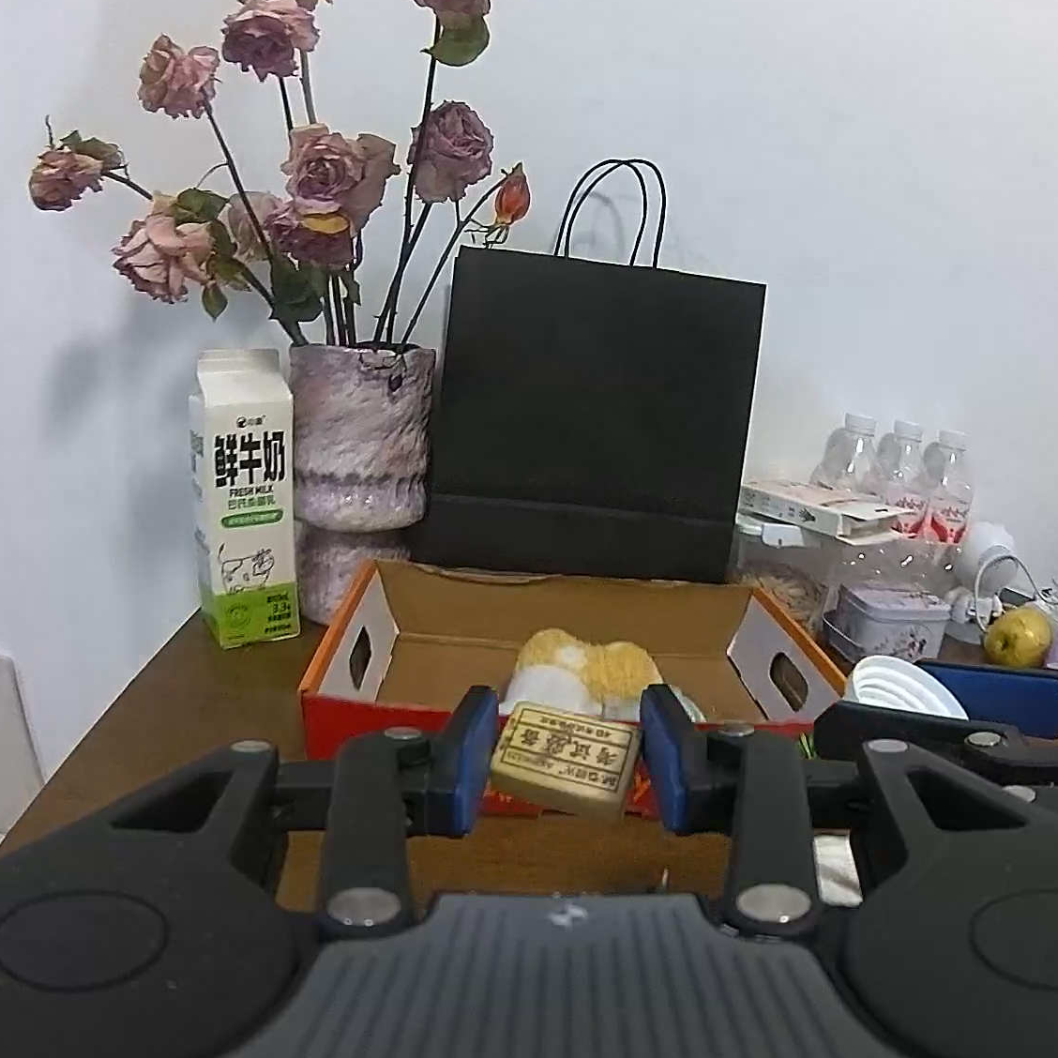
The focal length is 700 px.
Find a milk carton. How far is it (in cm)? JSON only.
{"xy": [244, 527], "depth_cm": 50.0}
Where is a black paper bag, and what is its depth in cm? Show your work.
Location: (594, 429)
Endpoints: (435, 402), (747, 443)
Span in the image = sqrt((747 - 435)^2 + (443 - 402)^2) = 315 px
Actual span ≈ 25.4 cm
Distance = focal length * actual span / span in the image = 700 * 25.4 / 315 = 56.4 cm
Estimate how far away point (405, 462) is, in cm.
55.3
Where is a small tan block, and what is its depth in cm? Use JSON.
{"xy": [564, 759], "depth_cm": 14.0}
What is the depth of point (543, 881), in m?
0.325
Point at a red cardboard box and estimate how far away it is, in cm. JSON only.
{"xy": [406, 644], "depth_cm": 56.5}
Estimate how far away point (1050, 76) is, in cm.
58.3
